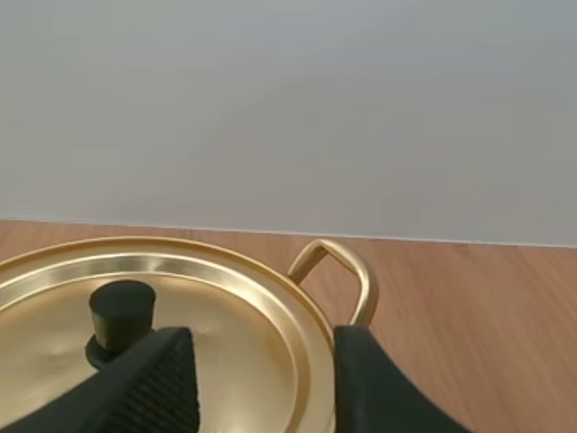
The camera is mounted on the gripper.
How far from the lid @ x=27, y=363 is the spot at pixel x=556, y=165 in centimetres? No need to be exact.
38 cm.
Could you estimate how far the spot at pixel x=138, y=42 is from the camera in centimetres? No need to be exact.
38 cm.
Report the depth value at the black knob @ x=121, y=317. Report lengths in centimetres. No need to be exact.
20 cm.
Quick check: how far is the spot at pixel x=262, y=204 from the black knob @ x=121, y=317 in centimetres? No need to be exact.
24 cm.
What's the as-the-crow-flies distance from the spot at pixel x=112, y=314 to the spot at pixel x=211, y=391 in centimetres? No need to be exact.
5 cm.
Distance of the spot at pixel x=30, y=346 from camera < 60 cm? True or false?
True.
